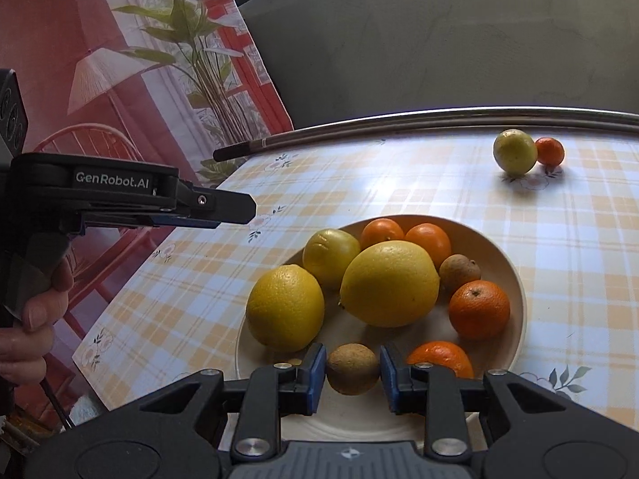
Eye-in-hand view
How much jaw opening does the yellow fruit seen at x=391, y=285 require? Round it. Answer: Around 6 cm
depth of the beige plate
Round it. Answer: Around 19 cm
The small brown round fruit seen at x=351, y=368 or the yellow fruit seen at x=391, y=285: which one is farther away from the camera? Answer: The yellow fruit
